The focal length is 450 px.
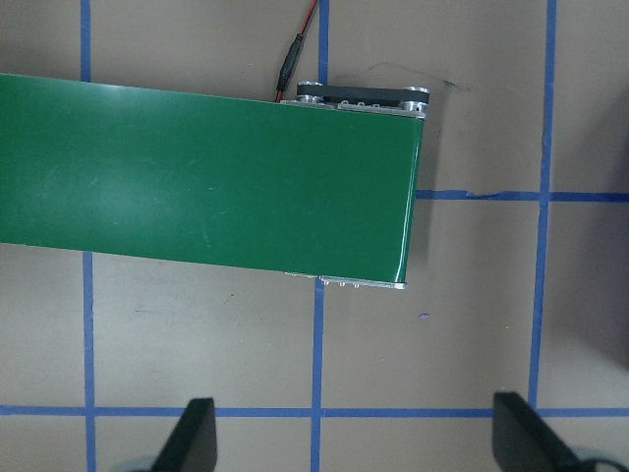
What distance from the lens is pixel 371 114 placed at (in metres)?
0.406

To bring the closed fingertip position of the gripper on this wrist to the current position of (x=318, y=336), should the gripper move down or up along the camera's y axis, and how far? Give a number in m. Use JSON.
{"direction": "down", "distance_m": 0.052}

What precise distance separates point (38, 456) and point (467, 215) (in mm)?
533

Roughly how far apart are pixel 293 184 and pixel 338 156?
0.157 feet

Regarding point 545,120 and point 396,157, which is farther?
point 545,120

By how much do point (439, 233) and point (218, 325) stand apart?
0.256 meters

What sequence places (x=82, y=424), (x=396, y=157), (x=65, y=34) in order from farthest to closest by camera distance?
(x=82, y=424) → (x=65, y=34) → (x=396, y=157)

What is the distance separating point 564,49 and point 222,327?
46.6cm

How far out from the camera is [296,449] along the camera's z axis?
1.639 feet

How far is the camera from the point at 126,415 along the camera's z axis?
1.609 ft

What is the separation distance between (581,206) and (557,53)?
163 mm

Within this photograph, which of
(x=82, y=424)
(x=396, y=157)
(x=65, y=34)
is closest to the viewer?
(x=396, y=157)

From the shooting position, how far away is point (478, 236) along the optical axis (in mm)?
488

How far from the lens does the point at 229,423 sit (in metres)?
0.495

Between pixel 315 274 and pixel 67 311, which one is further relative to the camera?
pixel 67 311

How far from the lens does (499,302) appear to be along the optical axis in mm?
494

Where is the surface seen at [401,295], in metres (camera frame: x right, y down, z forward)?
(0.087, 0.067, 0.490)

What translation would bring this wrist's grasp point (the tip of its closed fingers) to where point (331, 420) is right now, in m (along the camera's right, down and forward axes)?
(0.002, 0.146, 0.338)

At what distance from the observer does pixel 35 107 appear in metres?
0.402

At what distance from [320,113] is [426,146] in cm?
13.4

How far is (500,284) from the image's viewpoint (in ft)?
1.615

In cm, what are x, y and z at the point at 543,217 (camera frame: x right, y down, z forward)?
(24.0, -1.6, 48.8)

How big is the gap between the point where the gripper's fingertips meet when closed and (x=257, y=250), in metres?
0.267

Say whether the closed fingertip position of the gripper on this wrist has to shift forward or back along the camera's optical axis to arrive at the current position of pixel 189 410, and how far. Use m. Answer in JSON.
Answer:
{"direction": "back", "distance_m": 0.025}

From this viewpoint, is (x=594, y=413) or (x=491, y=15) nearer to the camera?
(x=491, y=15)

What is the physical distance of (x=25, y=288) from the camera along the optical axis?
1.563ft

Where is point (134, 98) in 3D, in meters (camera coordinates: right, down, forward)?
(-0.165, -0.119, 0.403)
